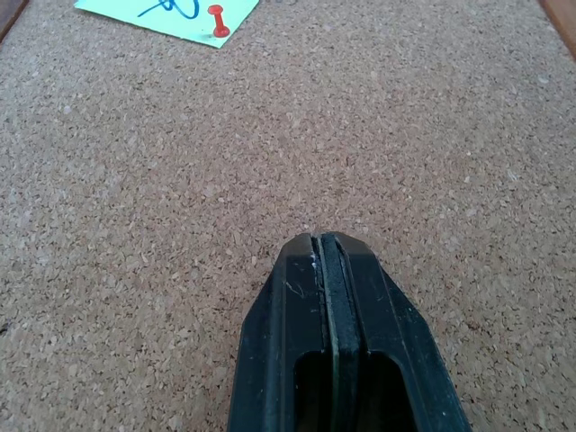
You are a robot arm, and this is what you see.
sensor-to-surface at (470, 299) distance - 102 millimeters
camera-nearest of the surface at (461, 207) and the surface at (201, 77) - the surface at (461, 207)
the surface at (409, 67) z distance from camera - 153 millimeters
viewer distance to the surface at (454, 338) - 97 millimeters
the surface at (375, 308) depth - 65 millimeters
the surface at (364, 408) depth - 63 millimeters
